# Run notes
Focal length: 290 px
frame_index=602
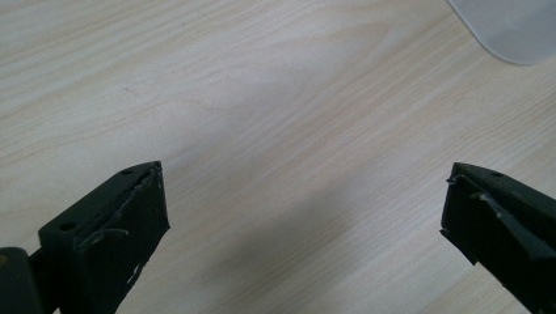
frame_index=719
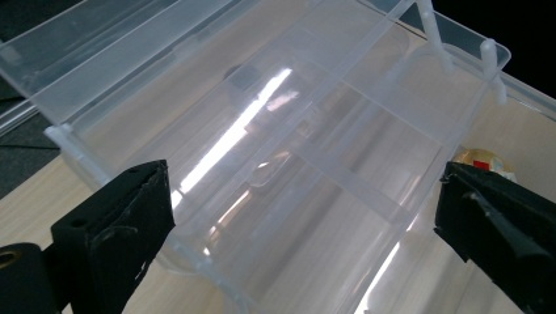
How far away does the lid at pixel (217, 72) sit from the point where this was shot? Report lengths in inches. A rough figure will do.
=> roughly 15 inches
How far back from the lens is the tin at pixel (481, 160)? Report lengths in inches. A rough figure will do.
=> roughly 12 inches
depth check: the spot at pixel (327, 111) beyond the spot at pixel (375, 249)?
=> yes
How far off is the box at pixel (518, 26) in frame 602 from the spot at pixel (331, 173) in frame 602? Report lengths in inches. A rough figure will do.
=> roughly 6 inches
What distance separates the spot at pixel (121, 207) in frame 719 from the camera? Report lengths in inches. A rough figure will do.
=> roughly 3 inches
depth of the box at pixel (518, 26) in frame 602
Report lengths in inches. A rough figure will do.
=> roughly 7 inches
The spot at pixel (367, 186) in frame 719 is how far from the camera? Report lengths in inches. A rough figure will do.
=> roughly 13 inches
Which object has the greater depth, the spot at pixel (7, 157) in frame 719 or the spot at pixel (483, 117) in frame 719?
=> the spot at pixel (7, 157) in frame 719
